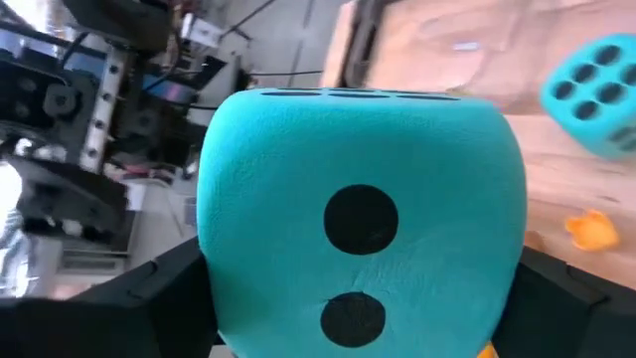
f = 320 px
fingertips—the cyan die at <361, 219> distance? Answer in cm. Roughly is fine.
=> approx. 4 cm
